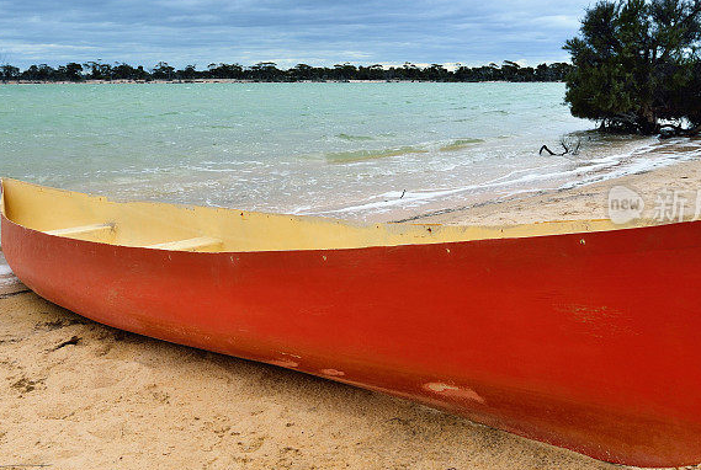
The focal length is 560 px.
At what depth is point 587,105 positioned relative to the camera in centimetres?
1612

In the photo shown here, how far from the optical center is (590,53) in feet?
51.4

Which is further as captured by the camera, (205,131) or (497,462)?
(205,131)

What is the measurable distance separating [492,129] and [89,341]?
1915 centimetres

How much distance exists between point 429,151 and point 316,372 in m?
12.7

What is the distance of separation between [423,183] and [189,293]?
741 cm

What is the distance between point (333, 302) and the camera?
2602mm

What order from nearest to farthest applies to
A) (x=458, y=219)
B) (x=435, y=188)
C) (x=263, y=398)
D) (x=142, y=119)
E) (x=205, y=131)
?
(x=263, y=398), (x=458, y=219), (x=435, y=188), (x=205, y=131), (x=142, y=119)

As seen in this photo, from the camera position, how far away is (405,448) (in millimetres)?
2547

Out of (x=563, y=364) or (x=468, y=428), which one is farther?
(x=468, y=428)

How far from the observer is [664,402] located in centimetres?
200

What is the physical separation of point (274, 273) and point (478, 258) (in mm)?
1094

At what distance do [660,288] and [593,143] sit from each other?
48.8 ft

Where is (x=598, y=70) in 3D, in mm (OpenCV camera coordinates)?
(6939, -4605, 15122)

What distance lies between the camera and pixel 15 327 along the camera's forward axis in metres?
4.45

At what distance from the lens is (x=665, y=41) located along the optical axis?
1410 cm

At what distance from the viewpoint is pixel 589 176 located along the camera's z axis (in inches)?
394

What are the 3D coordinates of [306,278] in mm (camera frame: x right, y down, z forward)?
(-204, 202, 2676)

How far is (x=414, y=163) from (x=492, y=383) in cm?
1100

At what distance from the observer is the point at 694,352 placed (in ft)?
6.13

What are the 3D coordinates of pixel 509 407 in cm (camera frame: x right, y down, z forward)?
(67, 72, 235)

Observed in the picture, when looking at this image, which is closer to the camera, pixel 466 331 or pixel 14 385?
pixel 466 331

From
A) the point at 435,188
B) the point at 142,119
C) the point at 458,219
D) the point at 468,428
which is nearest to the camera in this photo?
the point at 468,428
